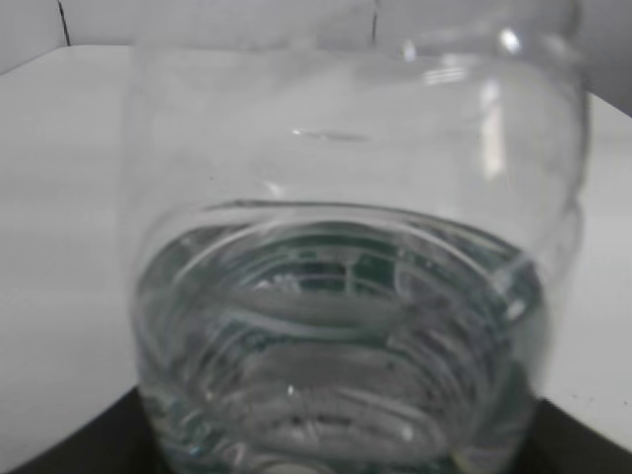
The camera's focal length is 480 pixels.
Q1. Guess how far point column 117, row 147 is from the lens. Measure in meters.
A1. The depth is 0.332 meters.

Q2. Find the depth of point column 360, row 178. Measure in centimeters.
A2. Approximately 30.4 centimeters.

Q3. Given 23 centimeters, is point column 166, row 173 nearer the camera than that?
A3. no

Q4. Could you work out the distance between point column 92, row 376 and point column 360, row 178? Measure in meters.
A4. Roughly 0.190 meters in a straight line.

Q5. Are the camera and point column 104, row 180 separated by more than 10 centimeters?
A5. yes

